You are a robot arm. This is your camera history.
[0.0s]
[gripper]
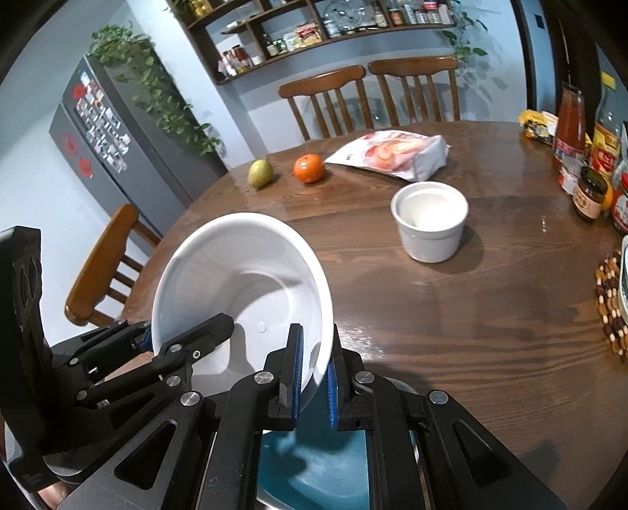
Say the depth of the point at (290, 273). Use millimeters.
It's about 150 mm away.
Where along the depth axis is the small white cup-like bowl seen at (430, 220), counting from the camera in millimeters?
About 261 mm.
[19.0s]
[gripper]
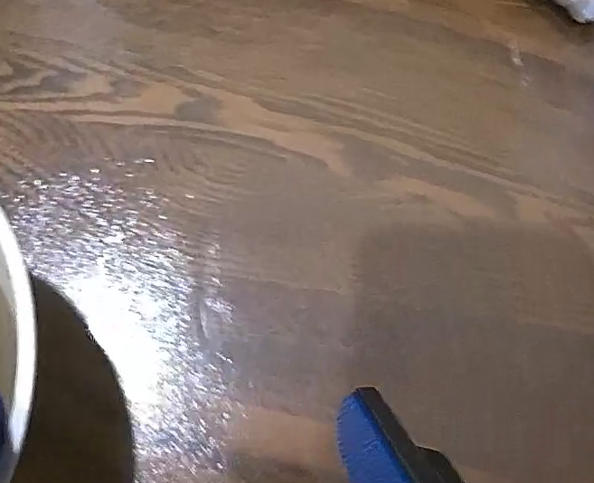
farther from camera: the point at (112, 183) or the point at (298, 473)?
The point at (112, 183) lies farther out.
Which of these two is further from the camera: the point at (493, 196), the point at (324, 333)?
The point at (493, 196) is deeper.
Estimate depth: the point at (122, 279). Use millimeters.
Roughly 179 mm from the viewpoint.
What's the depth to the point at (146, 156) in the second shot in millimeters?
Around 202 mm.
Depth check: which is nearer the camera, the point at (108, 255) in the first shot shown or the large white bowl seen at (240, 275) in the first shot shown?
Should be the large white bowl seen at (240, 275) in the first shot shown.
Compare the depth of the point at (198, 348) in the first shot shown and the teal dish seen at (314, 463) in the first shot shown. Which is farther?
Looks like the teal dish seen at (314, 463) in the first shot shown.
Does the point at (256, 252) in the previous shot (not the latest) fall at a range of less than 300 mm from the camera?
Yes
